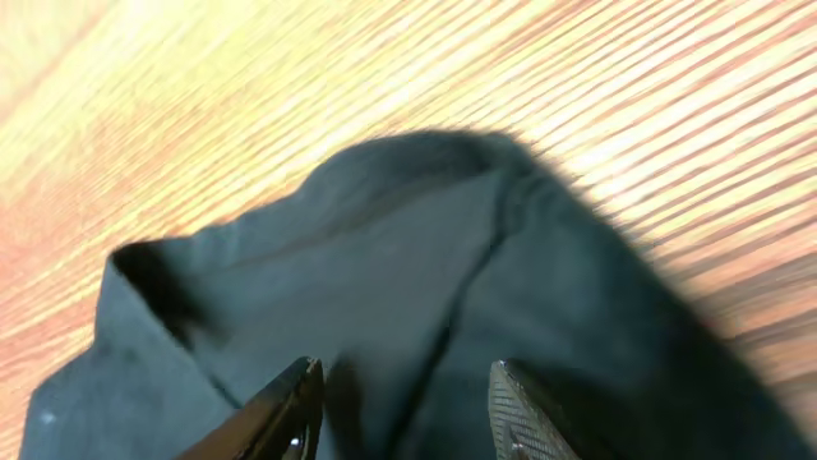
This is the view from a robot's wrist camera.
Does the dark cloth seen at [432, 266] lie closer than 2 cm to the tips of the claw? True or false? false
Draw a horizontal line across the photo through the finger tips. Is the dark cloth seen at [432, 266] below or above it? above
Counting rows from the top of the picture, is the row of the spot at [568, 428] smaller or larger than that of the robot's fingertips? larger
